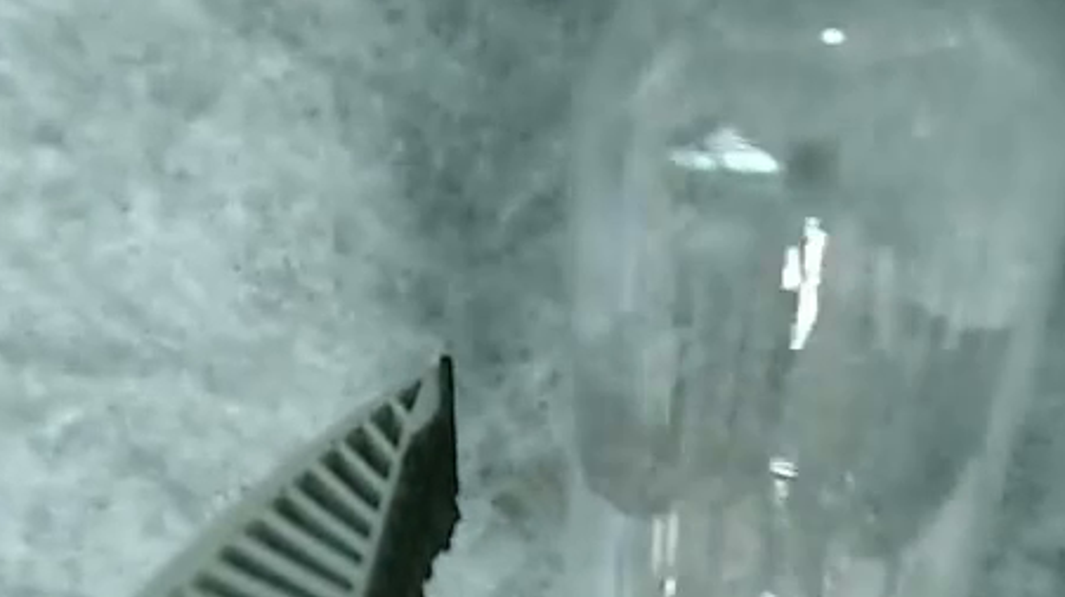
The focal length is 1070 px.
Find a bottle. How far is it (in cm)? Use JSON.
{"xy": [825, 166], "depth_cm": 11.7}
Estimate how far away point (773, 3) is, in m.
0.116
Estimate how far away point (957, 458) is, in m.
0.140
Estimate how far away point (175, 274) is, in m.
0.123
